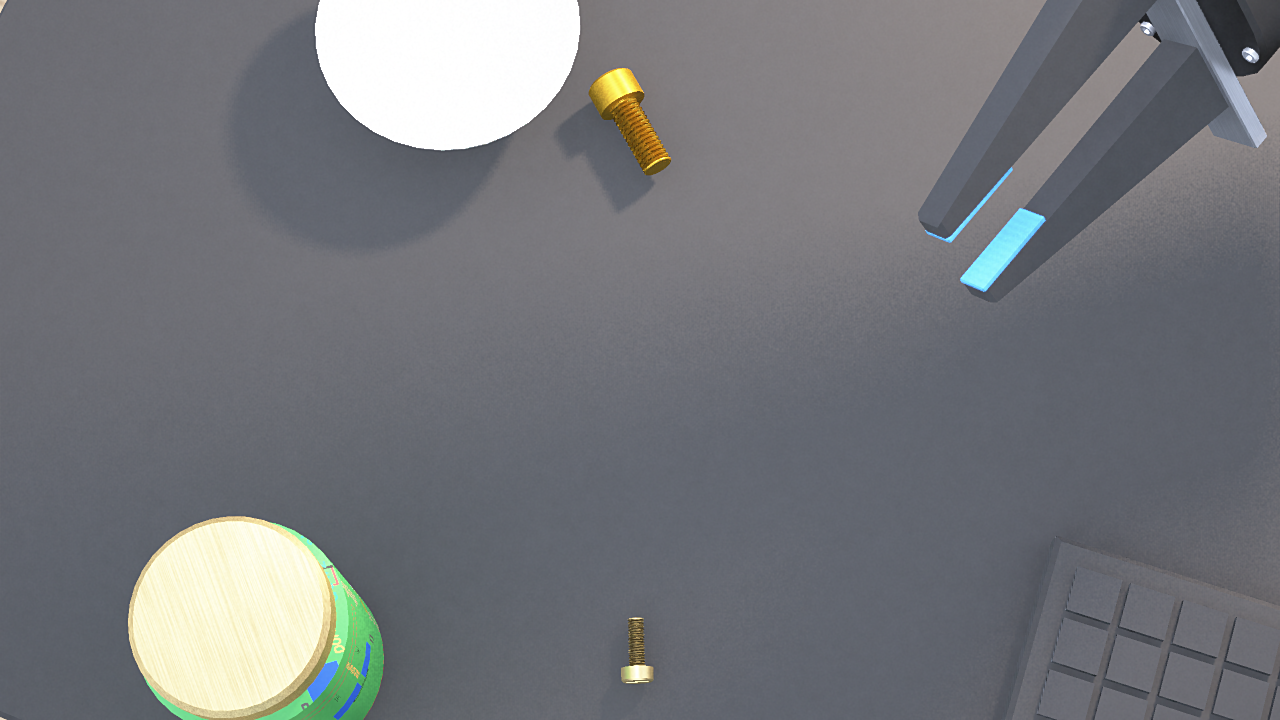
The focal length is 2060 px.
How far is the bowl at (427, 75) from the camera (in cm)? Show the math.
Real size ≈ 9.0 cm
Edges: (324, 75), (567, 75)
Apparent size = 567 − 324 = 243 px
Distance = focal length × real size ÷ apparent size = 2060 × 9.0 ÷ 243 = 76.3 cm
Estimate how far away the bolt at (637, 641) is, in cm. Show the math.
Real size ≈ 2.3 cm
Edges: (637, 618), (637, 683)
Apparent size = 683 − 618 = 65 px
Distance = focal length × real size ÷ apparent size = 2060 × 2.3 ÷ 65 = 72.9 cm
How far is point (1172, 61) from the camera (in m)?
0.60
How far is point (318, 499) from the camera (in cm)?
75.1
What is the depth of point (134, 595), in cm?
63.1
